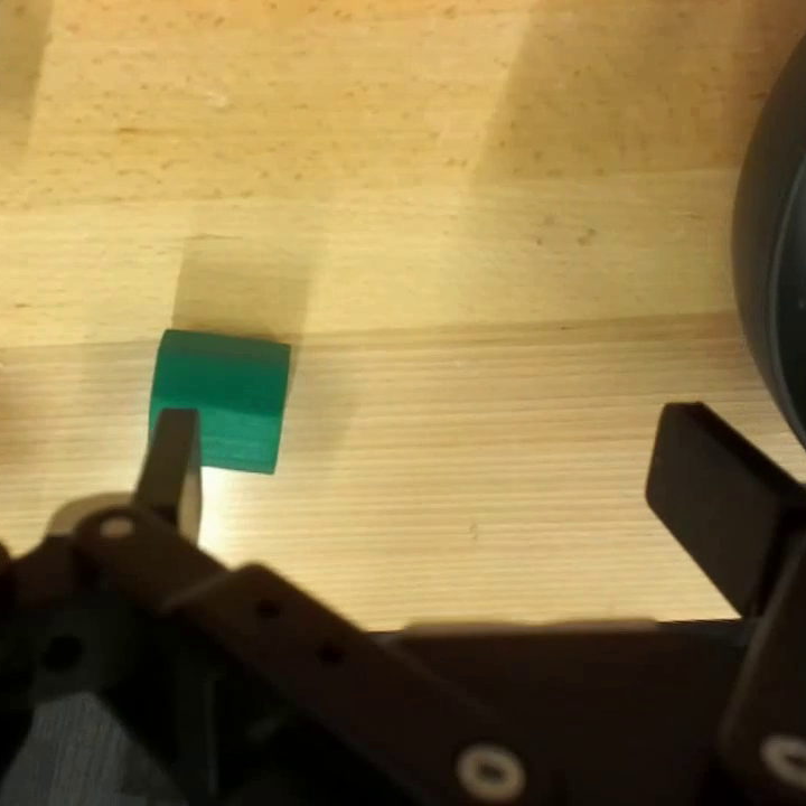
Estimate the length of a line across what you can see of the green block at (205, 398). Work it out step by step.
Physical span ≈ 3.6 cm
Edges: (151, 391), (283, 410)
Apparent span = √((283 − 151)² + (410 − 391)²) = 133 px
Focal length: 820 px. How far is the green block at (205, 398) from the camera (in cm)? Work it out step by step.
Depth = focal length × physical span / apparent span = 820 × 3.6 / 133 = 22.2 cm
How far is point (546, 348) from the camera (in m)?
0.254
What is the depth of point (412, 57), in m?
0.216
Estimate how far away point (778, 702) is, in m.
0.073
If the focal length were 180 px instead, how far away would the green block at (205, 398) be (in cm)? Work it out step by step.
Depth = focal length × physical span / apparent span = 180 × 3.6 / 133 = 4.9 cm
